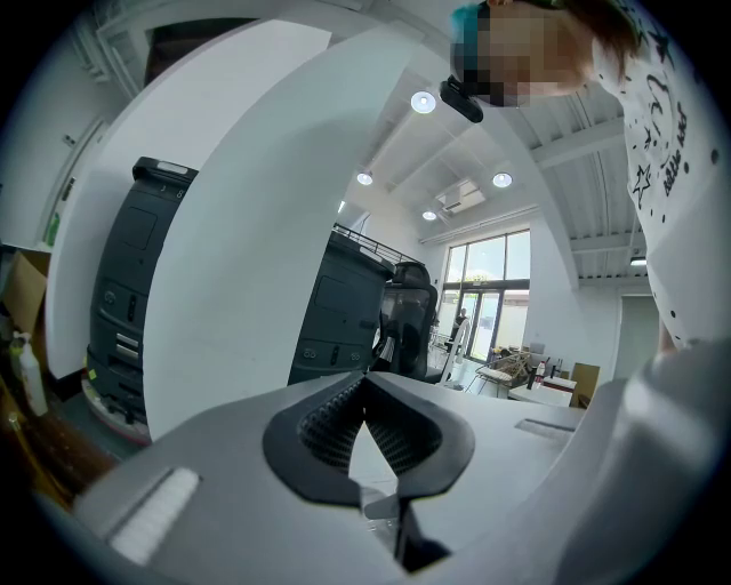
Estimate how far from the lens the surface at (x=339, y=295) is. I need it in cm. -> 69.5 cm
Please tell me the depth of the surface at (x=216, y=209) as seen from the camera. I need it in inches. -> 6.3 in
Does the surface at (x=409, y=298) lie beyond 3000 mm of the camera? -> no
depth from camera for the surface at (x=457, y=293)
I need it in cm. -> 572.4 cm
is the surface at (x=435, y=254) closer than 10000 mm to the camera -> yes
